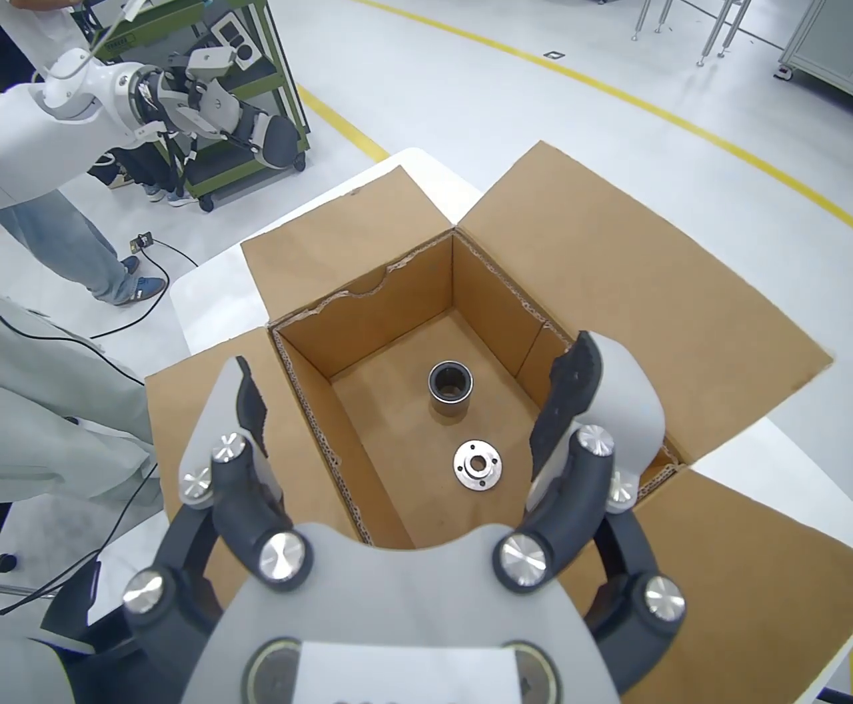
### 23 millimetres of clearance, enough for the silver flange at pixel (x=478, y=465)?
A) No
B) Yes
A)

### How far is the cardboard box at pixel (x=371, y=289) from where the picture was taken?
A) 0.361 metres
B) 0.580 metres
A)

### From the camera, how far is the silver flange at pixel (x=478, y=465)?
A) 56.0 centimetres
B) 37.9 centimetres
B)

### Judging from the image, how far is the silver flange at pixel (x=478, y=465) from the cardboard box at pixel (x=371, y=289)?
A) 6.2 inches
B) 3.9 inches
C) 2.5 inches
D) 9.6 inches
D)

